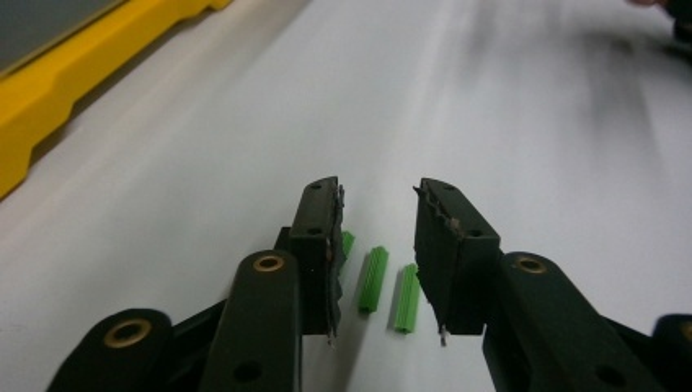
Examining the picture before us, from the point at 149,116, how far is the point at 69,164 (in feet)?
0.121

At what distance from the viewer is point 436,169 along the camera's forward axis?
16.9 cm

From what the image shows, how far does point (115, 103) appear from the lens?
15.9 centimetres

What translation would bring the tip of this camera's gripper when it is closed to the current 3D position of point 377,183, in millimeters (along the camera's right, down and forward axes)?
(4, -13, 44)

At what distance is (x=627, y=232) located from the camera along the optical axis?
16.6 cm

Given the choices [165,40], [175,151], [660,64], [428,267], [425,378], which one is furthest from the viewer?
[660,64]

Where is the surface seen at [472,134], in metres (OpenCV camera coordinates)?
(0.067, -0.033, 0.187)

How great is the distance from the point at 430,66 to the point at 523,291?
0.599 ft

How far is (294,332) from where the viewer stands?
0.182ft

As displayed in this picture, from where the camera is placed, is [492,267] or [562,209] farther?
[562,209]

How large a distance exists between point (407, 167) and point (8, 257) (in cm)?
15.2

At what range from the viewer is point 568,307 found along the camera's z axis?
59 mm

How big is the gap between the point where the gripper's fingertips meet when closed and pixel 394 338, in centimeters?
4.2

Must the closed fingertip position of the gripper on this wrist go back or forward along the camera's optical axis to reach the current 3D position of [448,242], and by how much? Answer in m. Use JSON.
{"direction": "back", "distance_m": 0.036}

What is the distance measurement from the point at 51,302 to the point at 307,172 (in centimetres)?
9.8

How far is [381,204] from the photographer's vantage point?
0.152 m

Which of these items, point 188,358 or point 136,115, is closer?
point 188,358

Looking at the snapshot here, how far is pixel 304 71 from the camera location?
0.195 meters

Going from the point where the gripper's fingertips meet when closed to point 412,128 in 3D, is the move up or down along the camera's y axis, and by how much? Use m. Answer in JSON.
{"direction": "up", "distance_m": 0.042}

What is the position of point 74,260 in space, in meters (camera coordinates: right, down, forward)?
(-0.091, 0.021, 0.118)

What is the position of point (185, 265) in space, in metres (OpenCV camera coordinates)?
(-0.056, 0.024, 0.123)

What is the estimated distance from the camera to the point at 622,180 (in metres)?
0.187

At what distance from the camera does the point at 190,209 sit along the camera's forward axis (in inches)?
5.34

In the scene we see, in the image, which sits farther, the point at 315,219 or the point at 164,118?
the point at 164,118

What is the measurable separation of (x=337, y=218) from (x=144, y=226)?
8.1 centimetres

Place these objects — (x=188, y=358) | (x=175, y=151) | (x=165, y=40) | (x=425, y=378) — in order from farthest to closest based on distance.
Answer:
1. (x=165, y=40)
2. (x=175, y=151)
3. (x=425, y=378)
4. (x=188, y=358)

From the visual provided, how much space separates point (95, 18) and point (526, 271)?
7.47 inches
